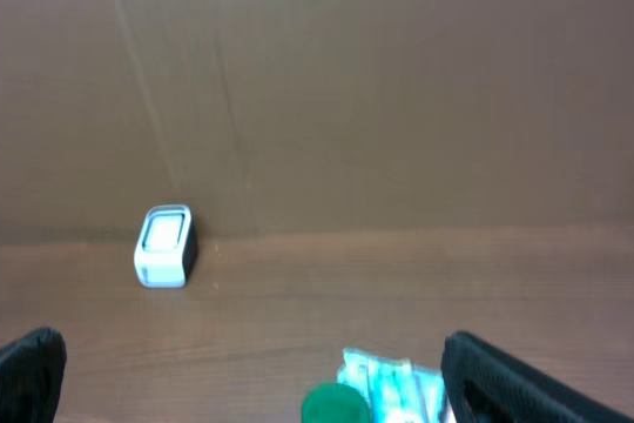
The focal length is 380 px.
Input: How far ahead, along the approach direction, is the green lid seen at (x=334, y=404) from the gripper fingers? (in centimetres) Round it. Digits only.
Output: 18
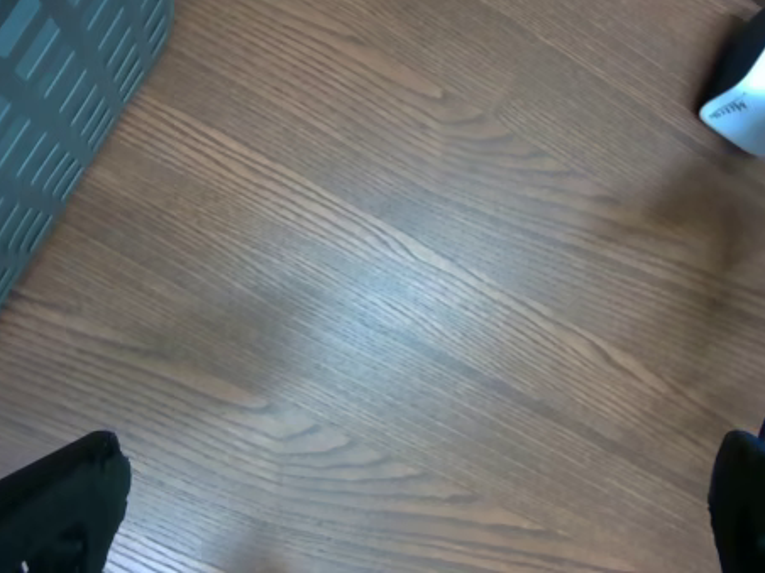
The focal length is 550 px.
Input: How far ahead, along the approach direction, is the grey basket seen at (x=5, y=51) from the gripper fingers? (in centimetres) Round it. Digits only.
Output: 14
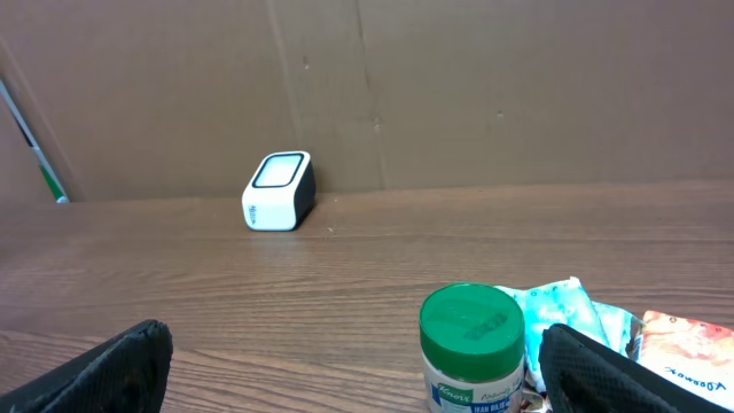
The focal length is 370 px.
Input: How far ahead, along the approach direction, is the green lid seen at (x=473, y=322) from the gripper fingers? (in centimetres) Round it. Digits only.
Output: 11
